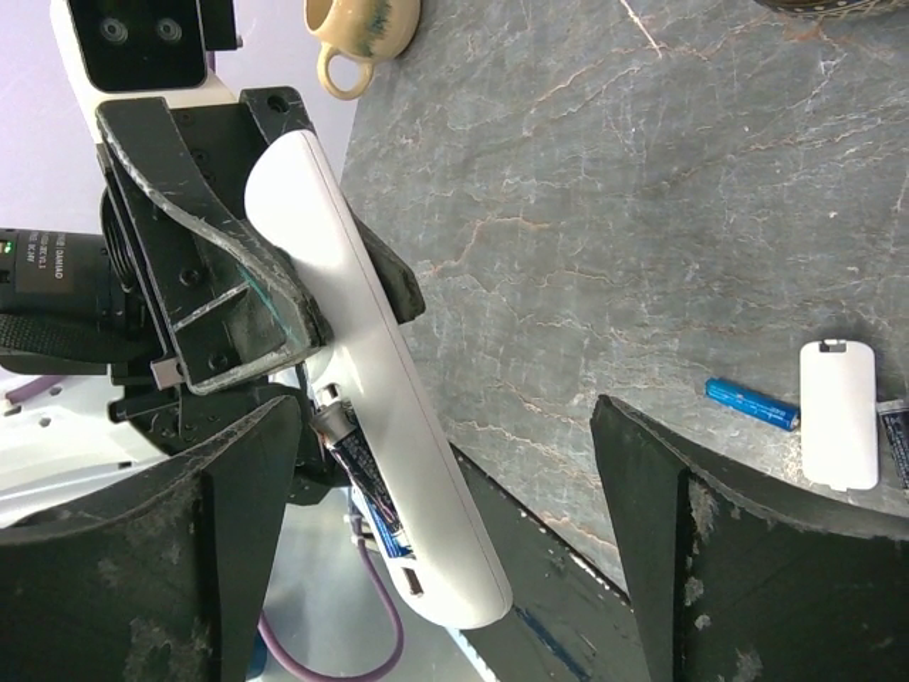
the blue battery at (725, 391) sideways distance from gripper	Right 13.3cm.
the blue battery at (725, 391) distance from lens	26.3cm.
